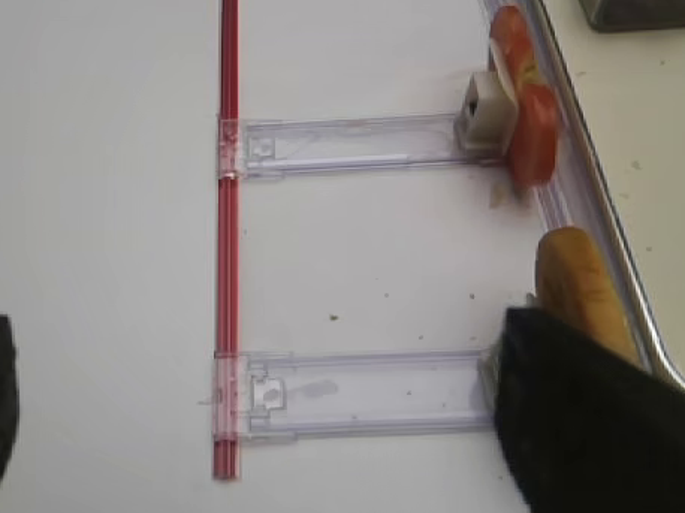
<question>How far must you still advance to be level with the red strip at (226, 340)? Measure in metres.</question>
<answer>0.184 metres in the pointing direction.</answer>
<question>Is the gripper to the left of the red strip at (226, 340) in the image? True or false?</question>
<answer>False</answer>
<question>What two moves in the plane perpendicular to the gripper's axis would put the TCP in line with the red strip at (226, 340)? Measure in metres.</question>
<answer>You'd move 0.011 metres left and 0.114 metres down.</answer>
